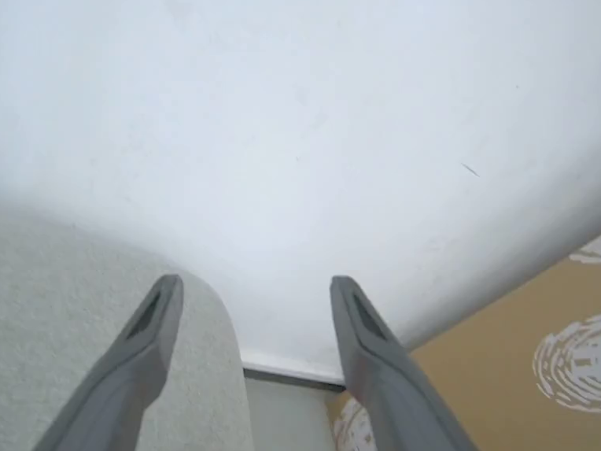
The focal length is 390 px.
In camera coordinates, point (517, 201) has a depth of 602 mm.
Looking through the camera, point (53, 404) is about 240 mm away.
The range from the camera to point (441, 168) is 523 mm.
